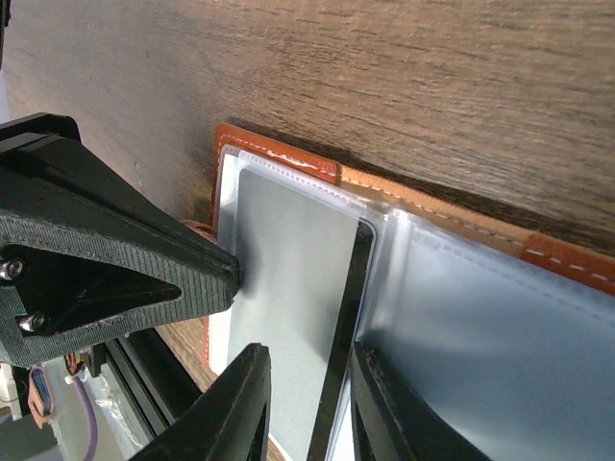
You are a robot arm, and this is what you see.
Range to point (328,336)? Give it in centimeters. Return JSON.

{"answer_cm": 9.9}

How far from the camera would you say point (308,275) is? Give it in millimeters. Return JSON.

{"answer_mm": 102}

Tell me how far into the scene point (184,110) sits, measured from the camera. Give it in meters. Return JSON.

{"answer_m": 0.149}

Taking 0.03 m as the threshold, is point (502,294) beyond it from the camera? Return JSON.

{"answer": true}

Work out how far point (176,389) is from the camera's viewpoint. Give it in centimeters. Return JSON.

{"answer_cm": 22.4}

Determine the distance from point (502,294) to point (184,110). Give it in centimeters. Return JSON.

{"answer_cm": 13.1}

